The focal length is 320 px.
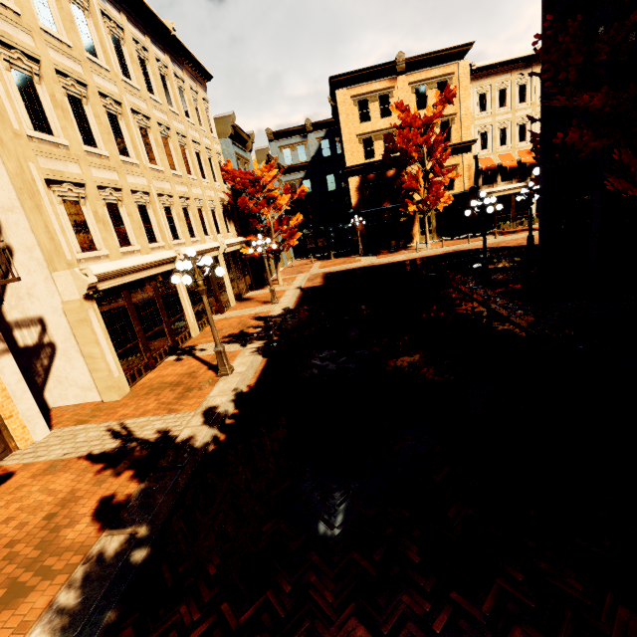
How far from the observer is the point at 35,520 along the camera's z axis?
206 inches

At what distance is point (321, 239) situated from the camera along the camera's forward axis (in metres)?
42.3

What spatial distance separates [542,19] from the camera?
11.6 meters

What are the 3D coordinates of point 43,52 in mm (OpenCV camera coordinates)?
(-7196, -6962, 8328)

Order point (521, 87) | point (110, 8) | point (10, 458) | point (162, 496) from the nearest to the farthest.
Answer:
point (162, 496), point (10, 458), point (110, 8), point (521, 87)

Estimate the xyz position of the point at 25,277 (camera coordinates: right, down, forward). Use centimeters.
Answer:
(-765, -108, 831)

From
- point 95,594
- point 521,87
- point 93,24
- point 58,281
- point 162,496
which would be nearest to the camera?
point 95,594

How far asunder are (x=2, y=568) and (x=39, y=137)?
29.9 ft

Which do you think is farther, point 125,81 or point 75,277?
point 125,81

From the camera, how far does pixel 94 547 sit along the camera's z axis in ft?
14.7

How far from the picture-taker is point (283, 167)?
129 feet

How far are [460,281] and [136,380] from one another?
13578 millimetres

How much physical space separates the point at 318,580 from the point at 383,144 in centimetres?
3153

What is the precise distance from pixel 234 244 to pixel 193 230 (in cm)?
450

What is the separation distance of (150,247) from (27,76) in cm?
525

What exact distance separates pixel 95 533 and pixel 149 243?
9.82m

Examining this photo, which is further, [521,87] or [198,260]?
[521,87]

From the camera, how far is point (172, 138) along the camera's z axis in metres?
14.7

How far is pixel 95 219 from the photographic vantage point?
943 centimetres

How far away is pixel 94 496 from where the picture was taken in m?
5.51

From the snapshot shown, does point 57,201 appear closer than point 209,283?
Yes

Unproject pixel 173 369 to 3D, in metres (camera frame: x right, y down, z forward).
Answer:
(-4.83, 1.71, 10.62)

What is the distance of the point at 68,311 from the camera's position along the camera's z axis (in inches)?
328
